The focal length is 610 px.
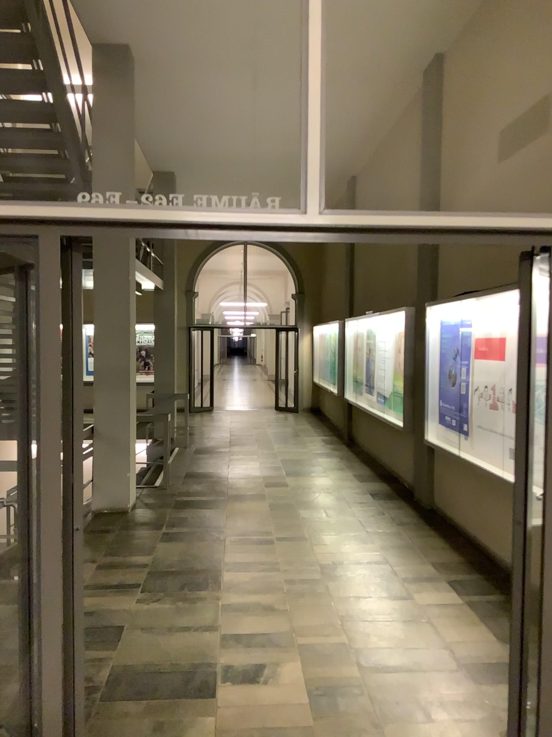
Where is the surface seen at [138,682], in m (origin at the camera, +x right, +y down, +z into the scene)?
(-0.70, 1.64, 3.11)

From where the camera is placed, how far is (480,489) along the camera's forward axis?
4926 millimetres

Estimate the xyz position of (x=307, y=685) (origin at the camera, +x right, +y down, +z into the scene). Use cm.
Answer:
(17, 165, 310)

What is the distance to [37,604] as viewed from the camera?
6.47ft

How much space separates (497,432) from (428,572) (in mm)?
1200

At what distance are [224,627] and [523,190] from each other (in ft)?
12.2

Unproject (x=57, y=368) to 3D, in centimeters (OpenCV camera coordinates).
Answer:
(-74, 3, 209)

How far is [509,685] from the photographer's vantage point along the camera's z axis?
2.41m

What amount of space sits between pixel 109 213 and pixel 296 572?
11.2 ft

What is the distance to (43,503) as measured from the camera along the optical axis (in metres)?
2.00

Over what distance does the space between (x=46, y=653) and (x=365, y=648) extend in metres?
2.10

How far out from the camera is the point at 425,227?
2.06m

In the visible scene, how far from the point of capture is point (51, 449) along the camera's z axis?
206 centimetres

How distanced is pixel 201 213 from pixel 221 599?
119 inches

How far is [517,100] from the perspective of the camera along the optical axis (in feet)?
15.0

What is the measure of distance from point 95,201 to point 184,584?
126 inches

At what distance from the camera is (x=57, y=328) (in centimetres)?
207

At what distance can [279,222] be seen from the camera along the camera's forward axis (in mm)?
2004
